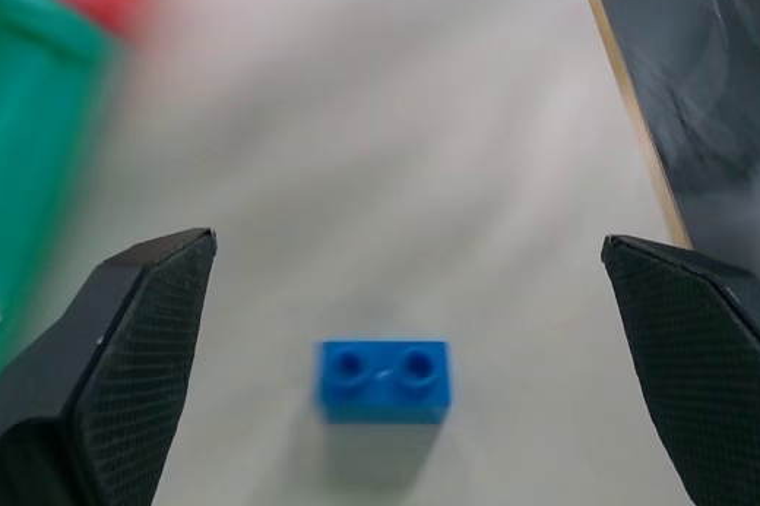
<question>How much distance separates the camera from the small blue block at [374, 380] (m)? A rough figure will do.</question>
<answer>The camera is 0.15 m from the small blue block at [374, 380].</answer>
